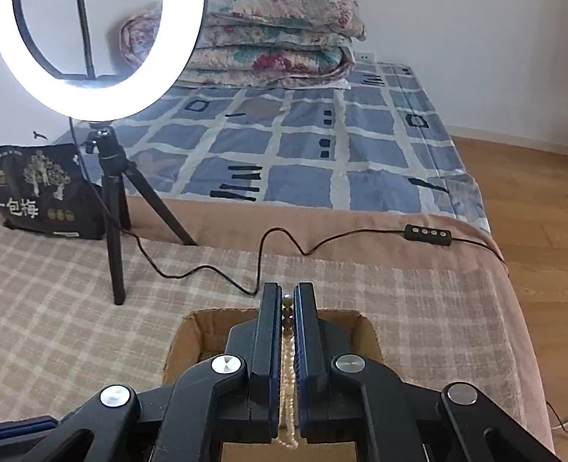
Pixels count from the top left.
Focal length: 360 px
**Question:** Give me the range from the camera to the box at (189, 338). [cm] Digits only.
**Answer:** 31.8

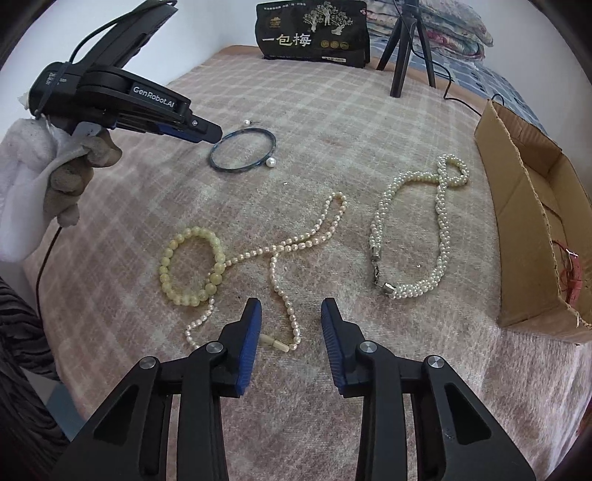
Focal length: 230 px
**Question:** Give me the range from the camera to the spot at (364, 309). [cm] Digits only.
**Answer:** 12.9

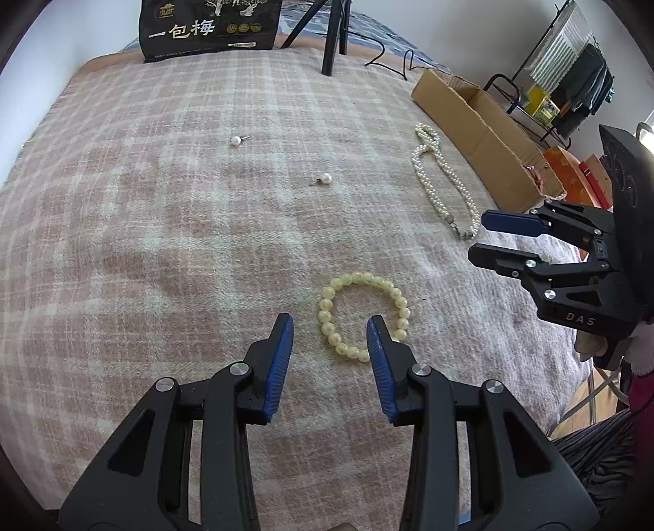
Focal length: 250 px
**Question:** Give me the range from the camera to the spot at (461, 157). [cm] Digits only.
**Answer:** 28.1

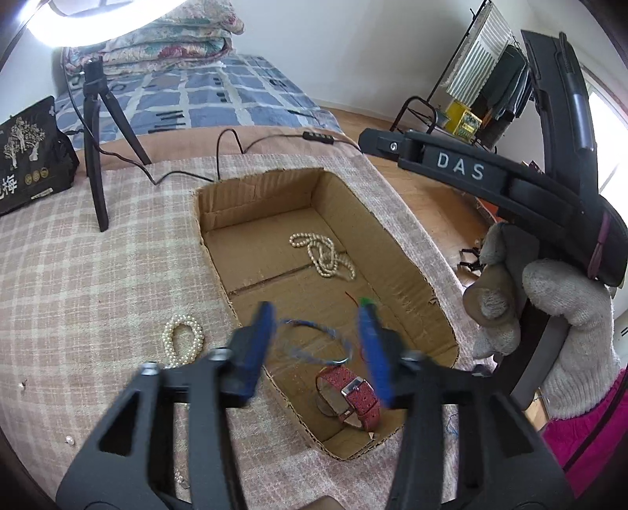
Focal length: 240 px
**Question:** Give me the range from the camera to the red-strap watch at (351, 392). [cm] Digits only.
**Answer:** 14.2

